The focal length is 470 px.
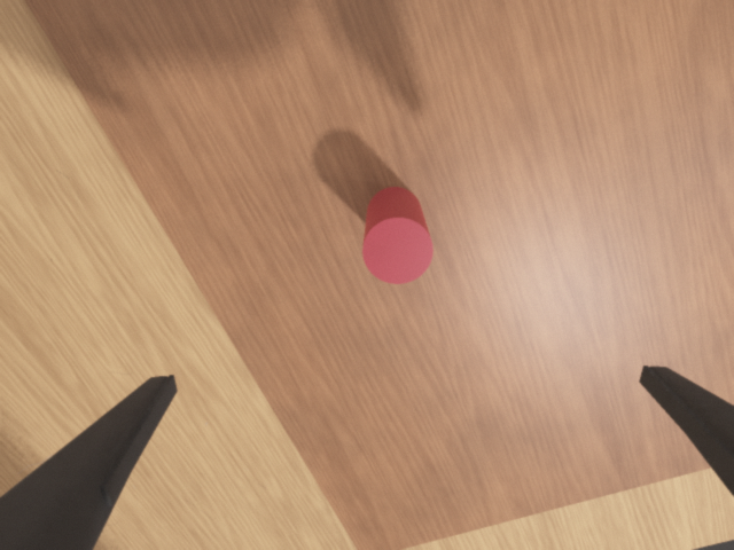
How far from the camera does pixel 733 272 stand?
0.214 meters

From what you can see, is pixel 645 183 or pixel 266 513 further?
pixel 266 513

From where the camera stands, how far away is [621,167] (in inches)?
7.78

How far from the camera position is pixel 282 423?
255mm

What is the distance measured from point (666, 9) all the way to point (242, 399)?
25.7cm

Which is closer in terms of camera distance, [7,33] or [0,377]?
[7,33]

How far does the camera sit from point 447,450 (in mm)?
259

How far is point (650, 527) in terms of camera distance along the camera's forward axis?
0.280 metres

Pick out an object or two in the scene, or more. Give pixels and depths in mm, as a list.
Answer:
- cylinder (396, 237): 160 mm

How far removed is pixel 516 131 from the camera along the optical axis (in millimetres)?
193

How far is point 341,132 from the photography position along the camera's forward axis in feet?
0.642

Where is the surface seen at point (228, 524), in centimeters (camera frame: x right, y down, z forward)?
(-8.5, 15.4, 28.9)

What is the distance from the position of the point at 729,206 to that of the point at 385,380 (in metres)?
0.174

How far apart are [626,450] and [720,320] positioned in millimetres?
85

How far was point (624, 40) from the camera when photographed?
0.179m

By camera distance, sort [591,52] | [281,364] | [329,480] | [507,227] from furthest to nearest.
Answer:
1. [329,480]
2. [281,364]
3. [507,227]
4. [591,52]

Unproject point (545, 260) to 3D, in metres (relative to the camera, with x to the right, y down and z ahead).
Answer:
(0.082, -0.007, 0.215)

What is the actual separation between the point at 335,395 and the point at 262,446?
0.057 m
